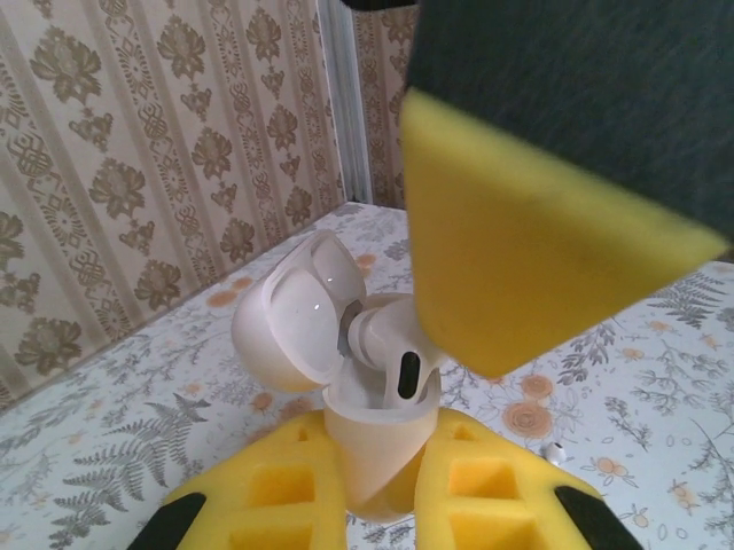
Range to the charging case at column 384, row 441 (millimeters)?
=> The charging case at column 384, row 441 sits about 72 mm away.
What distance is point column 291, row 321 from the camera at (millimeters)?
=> Its depth is about 76 mm.
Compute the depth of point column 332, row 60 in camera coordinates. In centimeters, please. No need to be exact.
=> Roughly 76 cm from the viewpoint.
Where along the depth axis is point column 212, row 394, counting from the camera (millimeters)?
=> Approximately 440 mm.
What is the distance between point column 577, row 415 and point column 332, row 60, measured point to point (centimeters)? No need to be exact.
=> 67 cm
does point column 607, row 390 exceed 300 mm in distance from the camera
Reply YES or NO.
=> YES
